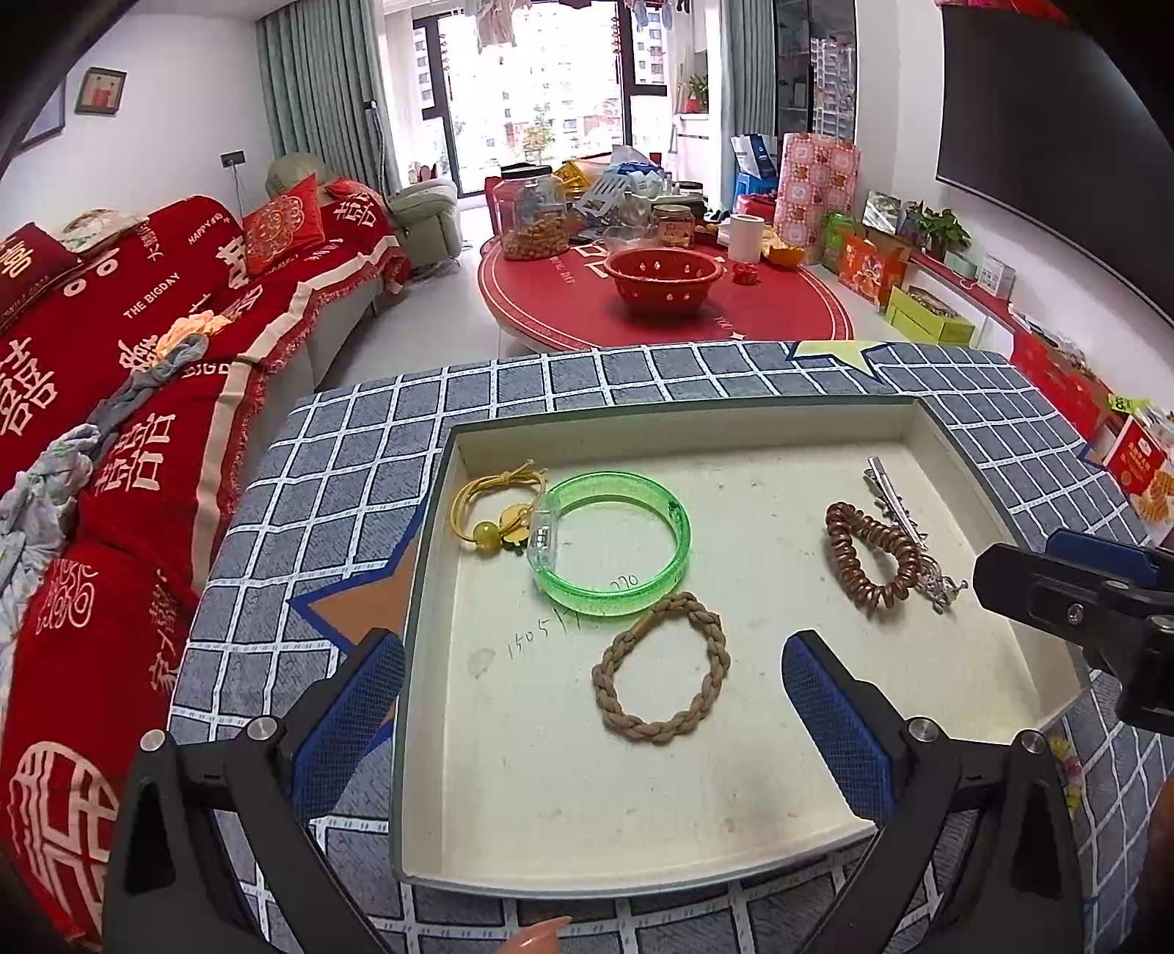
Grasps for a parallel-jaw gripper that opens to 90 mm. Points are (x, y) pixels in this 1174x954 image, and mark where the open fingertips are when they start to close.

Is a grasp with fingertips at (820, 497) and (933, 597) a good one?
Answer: Yes

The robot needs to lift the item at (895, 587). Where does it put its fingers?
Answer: [[818, 569], [932, 528]]

